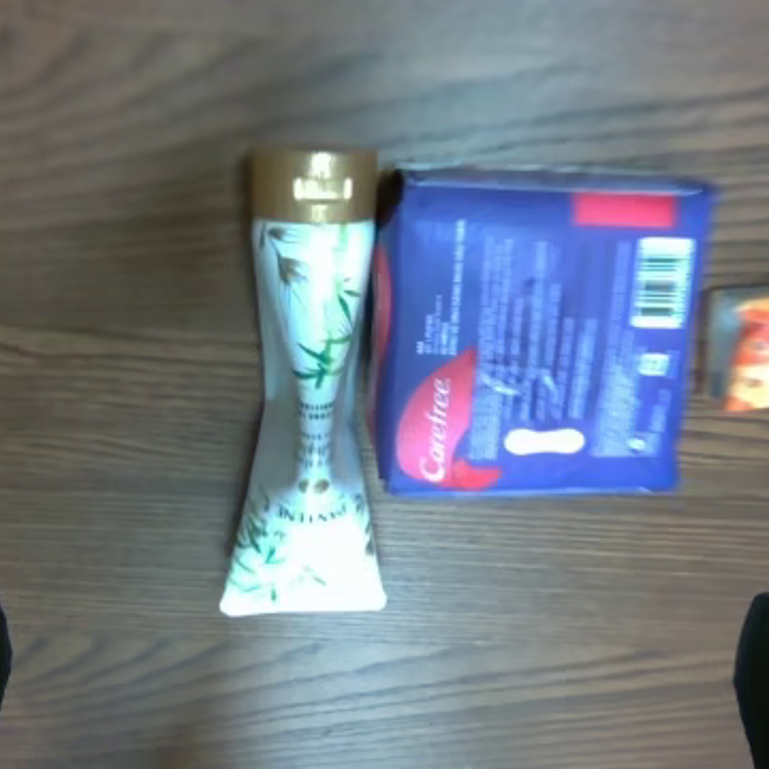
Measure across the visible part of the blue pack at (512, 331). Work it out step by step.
Actual size ≈ 11.7 cm
Edge pixels: (374, 331), (688, 331)
Apparent size = 688 - 374 = 314 px
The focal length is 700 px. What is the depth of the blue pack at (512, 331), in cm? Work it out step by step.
Depth = focal length · actual size / apparent size = 700 · 11.7 / 314 = 26.1 cm
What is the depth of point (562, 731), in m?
0.381
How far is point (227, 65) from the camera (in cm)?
27.6
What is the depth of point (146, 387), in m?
0.314
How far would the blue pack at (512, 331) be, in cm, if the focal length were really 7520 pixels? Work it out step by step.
Depth = focal length · actual size / apparent size = 7520 · 11.7 / 314 = 280.2 cm
